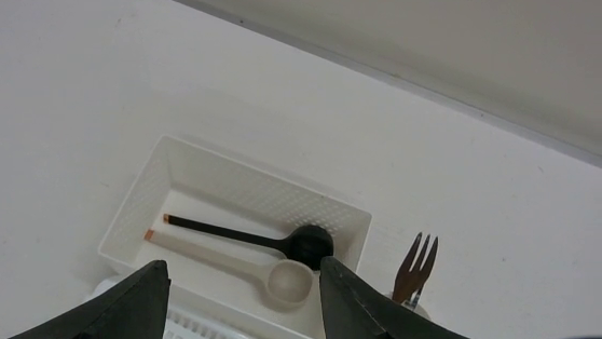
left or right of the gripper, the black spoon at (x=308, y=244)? Right
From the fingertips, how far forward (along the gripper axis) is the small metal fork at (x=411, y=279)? 9.6 cm
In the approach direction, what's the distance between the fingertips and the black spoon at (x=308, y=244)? 16.2 cm
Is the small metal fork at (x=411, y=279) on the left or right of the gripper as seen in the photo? Right
